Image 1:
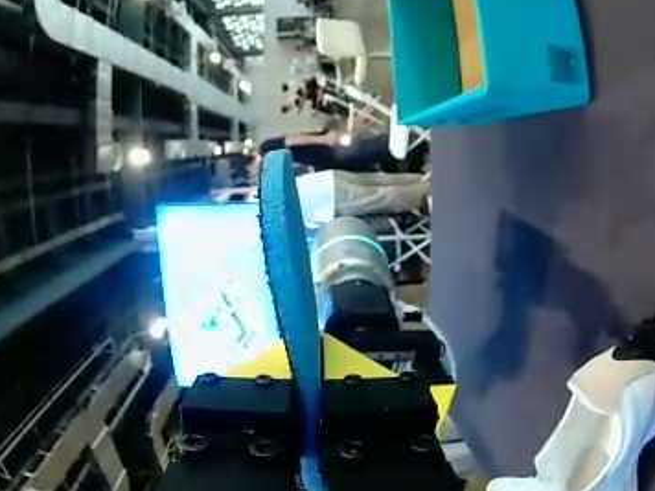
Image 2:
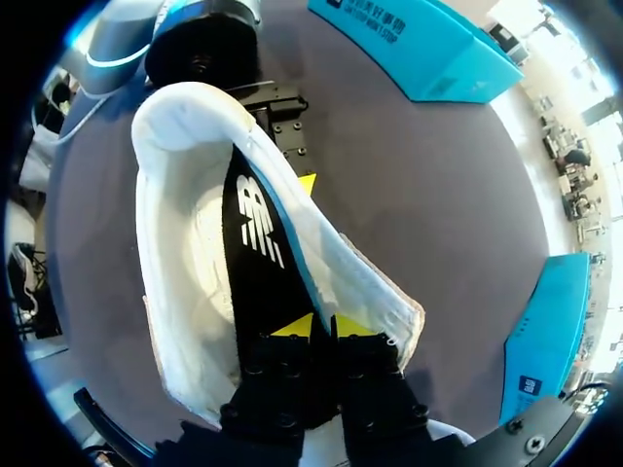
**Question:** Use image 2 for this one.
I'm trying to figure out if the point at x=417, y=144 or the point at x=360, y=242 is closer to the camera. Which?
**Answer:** The point at x=360, y=242

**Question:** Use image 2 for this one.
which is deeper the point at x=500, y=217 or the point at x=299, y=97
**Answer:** The point at x=500, y=217

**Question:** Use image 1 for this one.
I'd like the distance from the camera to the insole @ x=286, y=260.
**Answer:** 9.1 cm

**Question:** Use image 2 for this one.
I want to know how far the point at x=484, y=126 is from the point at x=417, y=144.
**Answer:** 22.8 cm

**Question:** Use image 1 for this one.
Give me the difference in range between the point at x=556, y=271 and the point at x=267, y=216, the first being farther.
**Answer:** 35.1 cm

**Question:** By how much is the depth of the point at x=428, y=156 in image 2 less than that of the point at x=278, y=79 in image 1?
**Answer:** 613.2 cm

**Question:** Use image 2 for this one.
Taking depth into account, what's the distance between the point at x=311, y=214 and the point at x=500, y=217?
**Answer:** 31.4 cm

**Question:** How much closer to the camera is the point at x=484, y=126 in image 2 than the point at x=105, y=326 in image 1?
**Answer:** 471.0 cm

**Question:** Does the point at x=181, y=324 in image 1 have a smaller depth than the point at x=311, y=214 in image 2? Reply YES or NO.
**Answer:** NO

